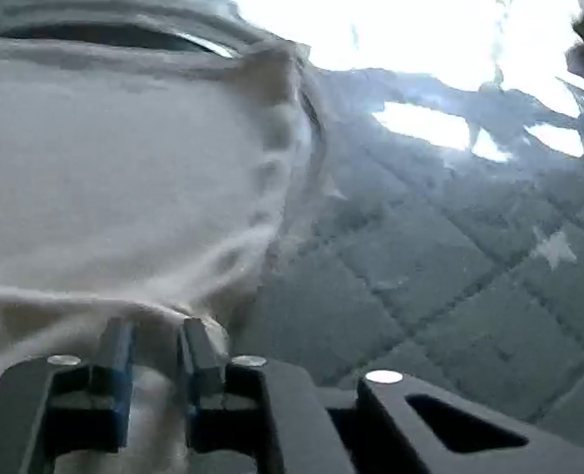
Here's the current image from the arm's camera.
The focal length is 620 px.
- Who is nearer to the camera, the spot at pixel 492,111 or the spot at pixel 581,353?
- The spot at pixel 581,353
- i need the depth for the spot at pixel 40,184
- Approx. 9.8 inches
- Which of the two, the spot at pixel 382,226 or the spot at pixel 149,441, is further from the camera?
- The spot at pixel 382,226
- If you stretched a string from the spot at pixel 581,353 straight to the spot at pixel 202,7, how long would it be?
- Approx. 12.7 inches
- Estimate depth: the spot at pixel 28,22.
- Approx. 14.5 inches
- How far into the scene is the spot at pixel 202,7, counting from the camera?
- Approx. 15.7 inches
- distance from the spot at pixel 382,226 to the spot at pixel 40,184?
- Approx. 5.7 inches
